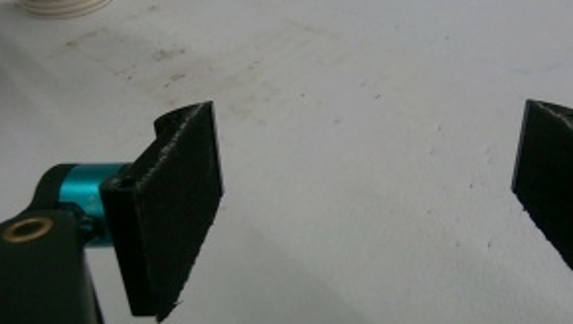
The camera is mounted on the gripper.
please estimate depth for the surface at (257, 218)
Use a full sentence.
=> The camera is separated from the surface at (257, 218) by 7.7 in.
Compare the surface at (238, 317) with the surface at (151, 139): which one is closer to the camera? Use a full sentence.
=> Of the surface at (238, 317) and the surface at (151, 139), nearest the camera position is the surface at (238, 317).
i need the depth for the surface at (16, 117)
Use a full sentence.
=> The distance between the lens and the surface at (16, 117) is 10.3 in.
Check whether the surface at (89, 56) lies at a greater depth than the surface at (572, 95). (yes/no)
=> Yes.
